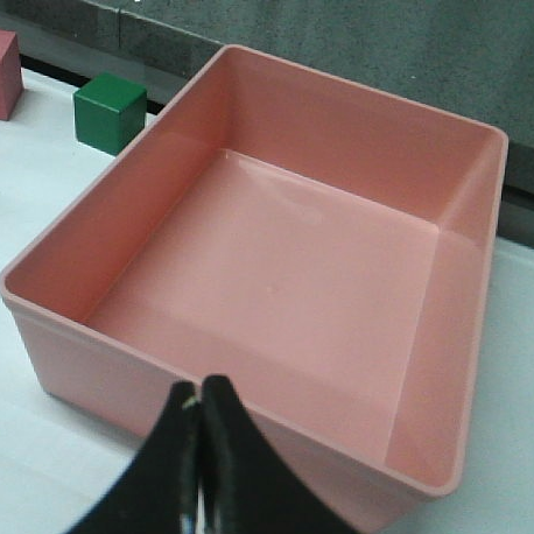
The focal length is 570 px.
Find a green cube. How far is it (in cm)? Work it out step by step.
Pixel: (110, 104)
Edges: (95, 147), (120, 78)
Apparent size = √((120 - 95)² + (147 - 78)²) = 73 px
Real size ≈ 6.6 cm
Distance from the camera = focal length × real size / apparent size = 570 × 6.6 / 73 = 51.5 cm
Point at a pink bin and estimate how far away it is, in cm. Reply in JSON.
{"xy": [288, 238], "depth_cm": 48.3}
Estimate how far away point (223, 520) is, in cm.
7.2
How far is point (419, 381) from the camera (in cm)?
36.4
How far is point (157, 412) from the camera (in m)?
0.310
